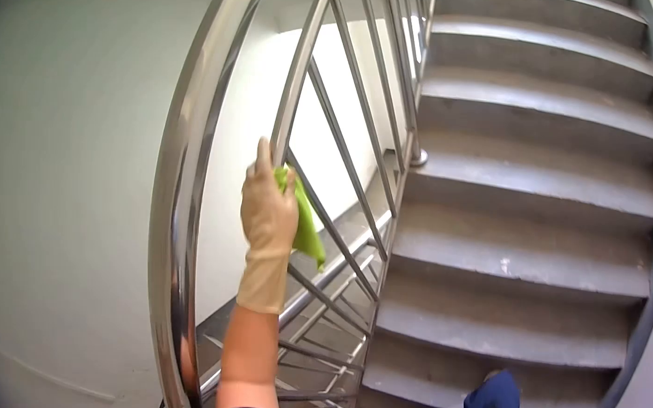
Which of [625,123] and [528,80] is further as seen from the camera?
[528,80]

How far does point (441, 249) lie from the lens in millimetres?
990

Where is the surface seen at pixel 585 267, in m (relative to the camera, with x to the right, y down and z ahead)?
(0.922, 0.246, 0.697)

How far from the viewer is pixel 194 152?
0.269 meters

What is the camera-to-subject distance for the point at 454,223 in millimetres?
974

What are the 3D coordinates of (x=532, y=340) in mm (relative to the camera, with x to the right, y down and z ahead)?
(730, 519, 761)

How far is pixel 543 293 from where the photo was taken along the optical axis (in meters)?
0.773

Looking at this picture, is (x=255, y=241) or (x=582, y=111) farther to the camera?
(x=582, y=111)

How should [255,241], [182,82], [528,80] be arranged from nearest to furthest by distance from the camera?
[182,82]
[255,241]
[528,80]

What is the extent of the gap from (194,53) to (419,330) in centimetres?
112.0

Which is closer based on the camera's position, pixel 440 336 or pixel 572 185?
pixel 572 185

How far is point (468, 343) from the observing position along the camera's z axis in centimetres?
89.4

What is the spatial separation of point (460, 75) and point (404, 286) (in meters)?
0.925

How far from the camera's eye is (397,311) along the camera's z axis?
107.8 cm

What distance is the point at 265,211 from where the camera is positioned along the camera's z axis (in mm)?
348

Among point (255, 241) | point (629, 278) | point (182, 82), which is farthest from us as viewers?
point (629, 278)

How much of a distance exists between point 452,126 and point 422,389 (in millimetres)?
1091

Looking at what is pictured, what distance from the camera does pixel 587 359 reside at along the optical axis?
597 mm

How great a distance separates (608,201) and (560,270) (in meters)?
0.329

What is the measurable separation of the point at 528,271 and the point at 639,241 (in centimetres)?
52.4

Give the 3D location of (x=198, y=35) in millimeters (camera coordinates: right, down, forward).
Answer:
(-147, -177, 249)

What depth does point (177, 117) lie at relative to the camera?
253 millimetres

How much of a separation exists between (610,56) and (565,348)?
1.293 m
